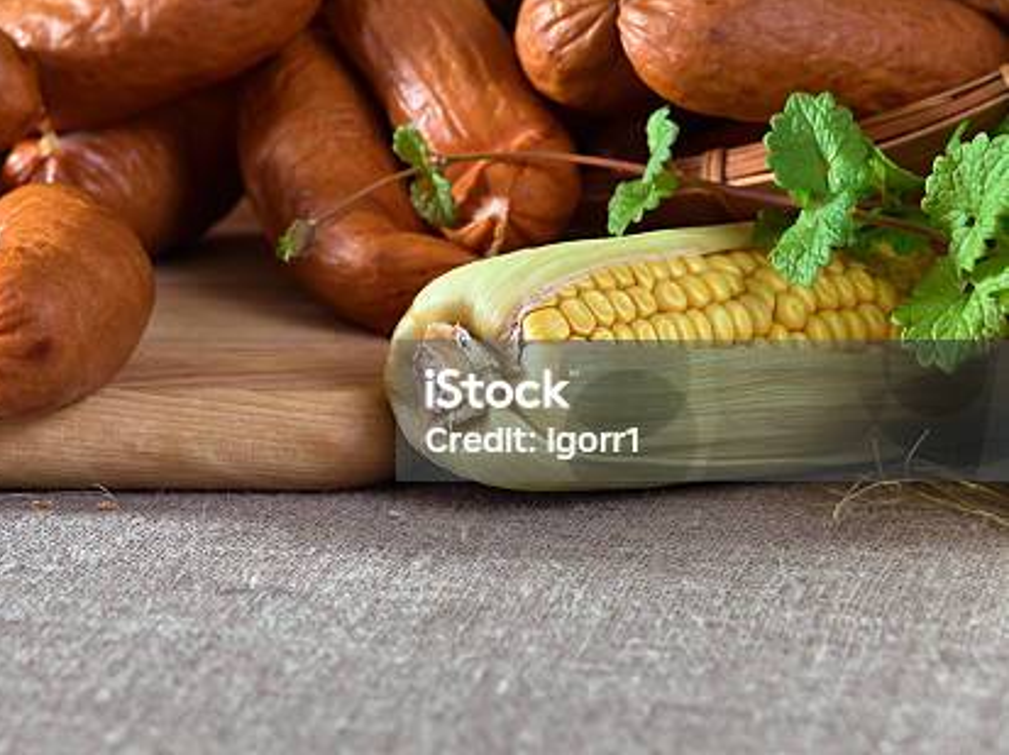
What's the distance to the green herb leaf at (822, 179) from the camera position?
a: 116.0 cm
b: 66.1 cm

b

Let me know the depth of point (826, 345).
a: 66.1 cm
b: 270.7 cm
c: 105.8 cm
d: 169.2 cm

a

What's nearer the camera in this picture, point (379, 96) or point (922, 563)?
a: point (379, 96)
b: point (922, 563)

b

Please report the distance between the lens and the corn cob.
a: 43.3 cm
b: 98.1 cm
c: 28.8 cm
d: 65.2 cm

d

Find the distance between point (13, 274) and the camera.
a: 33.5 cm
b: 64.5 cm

b

